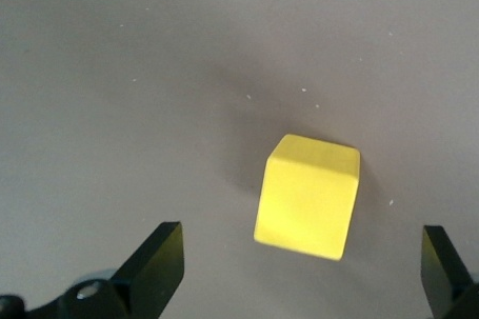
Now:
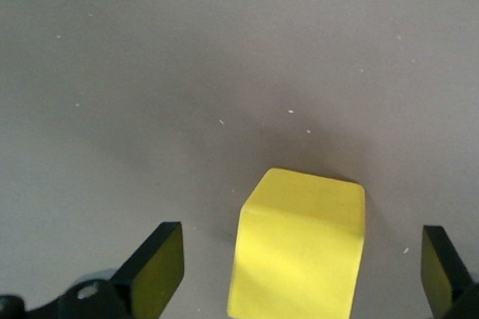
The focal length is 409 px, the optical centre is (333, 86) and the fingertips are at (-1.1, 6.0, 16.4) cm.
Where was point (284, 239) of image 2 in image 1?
[298, 182]
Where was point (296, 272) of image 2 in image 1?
[306, 207]
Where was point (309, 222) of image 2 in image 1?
[317, 170]
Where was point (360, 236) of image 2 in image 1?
[355, 181]
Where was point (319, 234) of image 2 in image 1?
[324, 178]
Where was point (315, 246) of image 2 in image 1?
[321, 188]
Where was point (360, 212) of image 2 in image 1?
[356, 166]
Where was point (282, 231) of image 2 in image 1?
[297, 176]
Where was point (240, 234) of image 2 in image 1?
[266, 177]
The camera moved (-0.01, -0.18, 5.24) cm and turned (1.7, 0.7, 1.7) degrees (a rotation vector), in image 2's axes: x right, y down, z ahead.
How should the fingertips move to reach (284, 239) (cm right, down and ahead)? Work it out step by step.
In image 1: (298, 182)
Lens distortion: small
With the camera's turn undone = (298, 182) rotated by (-1.7, -0.7, -1.7) degrees = (296, 196)
Shift in y = 196 - 239 = -43 px
Pixels from centre = 196 - 86 = 110 px
Depth = (focal length * move down - pixels from centre * move ahead) / shift = (409 * (-0.18) - 110 * 5.24) / (-43) = (-73.62 - 576.4) / (-43) = -650.02 / (-43) = 15.1 cm
Right of the camera = (x - centre x) * depth / focal length = (284 - 333) * 15.1 / 409 = -1.8 cm
Down from the camera = (y - centre y) * depth / focal length = (239 - 86) * 15.1 / 409 = 5.6 cm
Offset = (right, down, depth) - fingertips = (-1.8, 5.6, 15.1) - (-1.1, 6.0, 16.4) = (-0.7, -0.4, -1.3) cm
Is that point where the fingertips would close? yes
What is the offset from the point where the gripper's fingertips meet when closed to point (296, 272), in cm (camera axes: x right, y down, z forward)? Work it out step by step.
In image 1: (306, 207)
Lens distortion: small
With the camera's turn undone = (306, 207) rotated by (-1.7, -0.7, -1.7) degrees = (305, 221)
Shift in y = 221 - 272 = -51 px
Pixels from centre = 221 - 86 = 135 px
Depth = (focal length * move down - pixels from centre * move ahead) / shift = (409 * (-0.18) - 135 * 5.24) / (-51) = (-73.62 - 707.4) / (-51) = -781.02 / (-51) = 15.3 cm
Right of the camera = (x - centre x) * depth / focal length = (296 - 333) * 15.3 / 409 = -1.4 cm
Down from the camera = (y - centre y) * depth / focal length = (272 - 86) * 15.3 / 409 = 7.0 cm
Offset = (right, down, depth) - fingertips = (-1.4, 7.0, 15.3) - (-1.1, 6.0, 16.4) = (-0.3, 1.0, -1.1) cm
Is that point where the fingertips would close? yes
